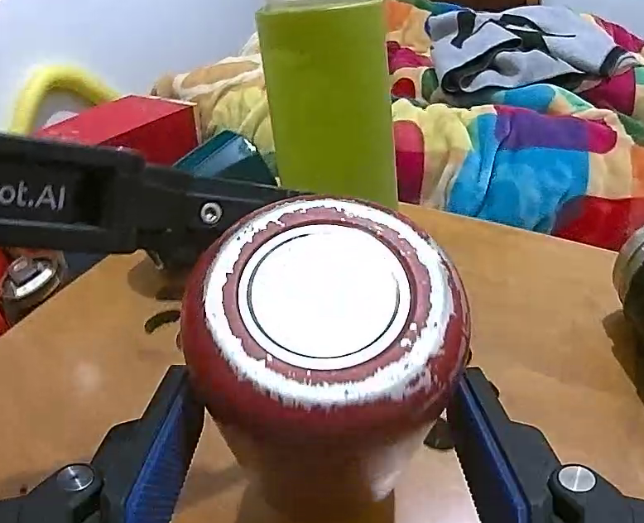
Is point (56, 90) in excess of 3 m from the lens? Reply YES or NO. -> NO
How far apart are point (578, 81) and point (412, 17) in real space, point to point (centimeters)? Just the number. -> 48.8
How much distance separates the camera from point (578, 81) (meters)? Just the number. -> 0.660
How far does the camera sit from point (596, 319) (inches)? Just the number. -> 10.1
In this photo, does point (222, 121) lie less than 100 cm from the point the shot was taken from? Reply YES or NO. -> YES
